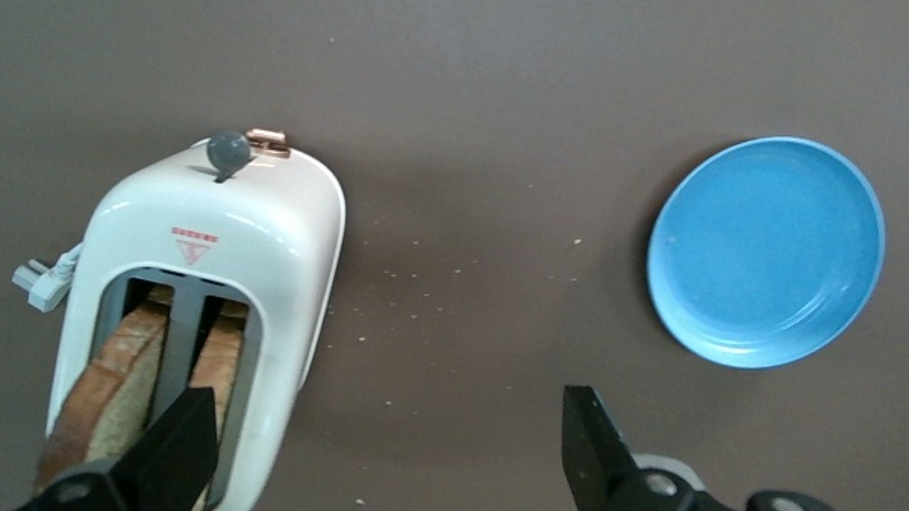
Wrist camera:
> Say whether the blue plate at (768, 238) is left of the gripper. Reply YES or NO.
NO
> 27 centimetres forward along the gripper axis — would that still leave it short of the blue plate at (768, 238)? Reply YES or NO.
YES
